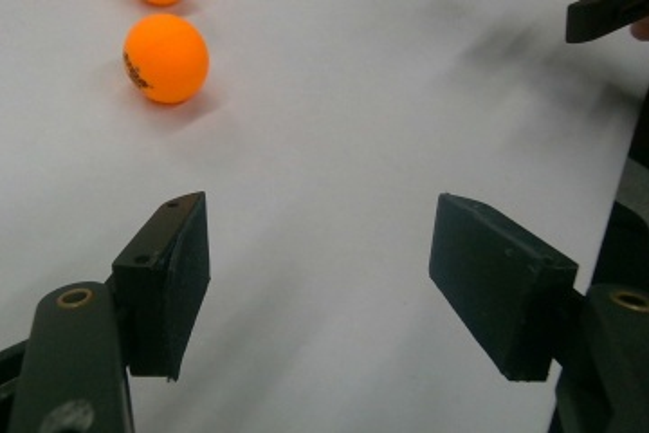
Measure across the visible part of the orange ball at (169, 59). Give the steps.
Physical span ≈ 3.7 cm
Edges: (125, 59), (208, 59)
Span in the image = 208 − 125 = 83 px
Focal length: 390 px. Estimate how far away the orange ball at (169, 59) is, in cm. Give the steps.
Depth = focal length × physical span / span in the image = 390 × 3.7 / 83 = 17.4 cm
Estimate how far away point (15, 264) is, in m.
0.14
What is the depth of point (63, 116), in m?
0.18
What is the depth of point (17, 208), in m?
0.15
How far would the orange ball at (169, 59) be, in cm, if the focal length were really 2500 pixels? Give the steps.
Depth = focal length × physical span / span in the image = 2500 × 3.7 / 83 = 111.4 cm
